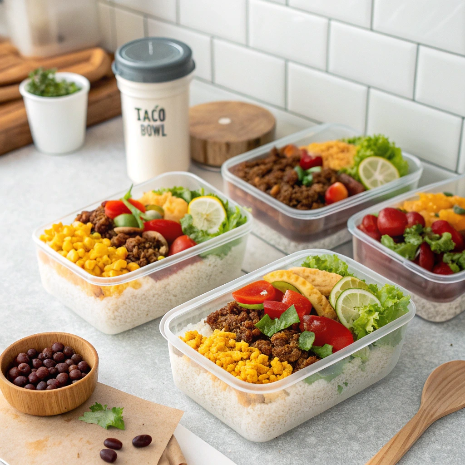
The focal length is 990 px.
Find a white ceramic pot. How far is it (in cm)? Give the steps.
Position in the image: (57, 116)
Endpoints: (49, 152), (69, 72)
Apparent size = √((69 - 49)² + (152 - 72)²) = 82 px
True size ≈ 9.1 cm
Distance = focal length × true size / apparent size = 990 × 9.1 / 82 = 109.9 cm
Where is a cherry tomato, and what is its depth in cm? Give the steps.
Position in the image: (327, 331)
Endpoints: (300, 319), (351, 343)
Apparent size = √((351 - 300)² + (343 - 319)²) = 56 px
True size ≈ 4.5 cm
Distance = focal length × true size / apparent size = 990 × 4.5 / 56 = 79.6 cm
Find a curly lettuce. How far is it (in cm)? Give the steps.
Position in the image: (376, 150)
Endpoints: (344, 140), (408, 161)
Apparent size = √((408 - 344)² + (161 - 140)²) = 67 px
True size ≈ 6.7 cm
Distance = focal length × true size / apparent size = 990 × 6.7 / 67 = 99.0 cm
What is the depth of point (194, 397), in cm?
80.5
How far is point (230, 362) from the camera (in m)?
0.771
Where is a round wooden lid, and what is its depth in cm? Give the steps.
Position in the image: (227, 130)
Endpoints: (191, 137), (274, 120)
Apparent size = √((274 - 191)² + (137 - 120)²) = 85 px
True size ≈ 9.4 cm
Distance = focal length × true size / apparent size = 990 × 9.4 / 85 = 109.5 cm
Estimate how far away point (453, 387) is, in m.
0.815
